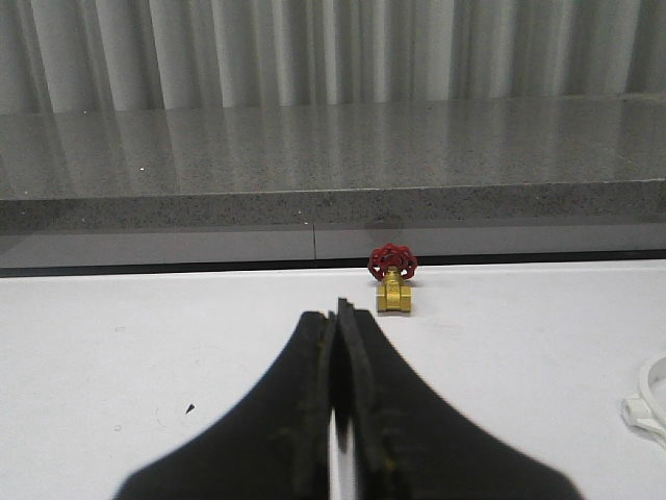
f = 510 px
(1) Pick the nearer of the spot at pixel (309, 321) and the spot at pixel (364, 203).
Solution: The spot at pixel (309, 321)
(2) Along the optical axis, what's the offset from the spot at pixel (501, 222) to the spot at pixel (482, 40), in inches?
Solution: 18.8 inches
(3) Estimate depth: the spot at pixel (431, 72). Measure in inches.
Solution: 41.3 inches
